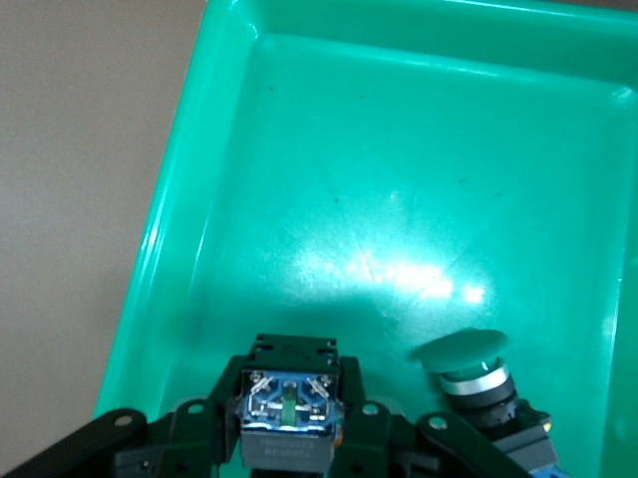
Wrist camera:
Operator: I want to know how far the green-capped button at x=478, y=371 is from the green tray at x=329, y=158. I need it in inches.
Robot: 5.0 inches
Operator: Compute the depth of the green-capped button at x=478, y=371 in camera coordinates. I need it in inches.
Robot: 6.3 inches
Operator: distance from camera to the green tray at x=329, y=158? I need it in inches.
Robot: 8.2 inches
Operator: Give me the depth of the point at x=436, y=33. I need it in inches.
Robot: 7.9 inches
Operator: Next, the distance between the point at x=158, y=93 and the point at x=436, y=33. I need it in inches.
Robot: 6.2 inches
Operator: Checking: how far is the point at x=158, y=93 from my camera right now? I need it in inches.
Robot: 8.7 inches
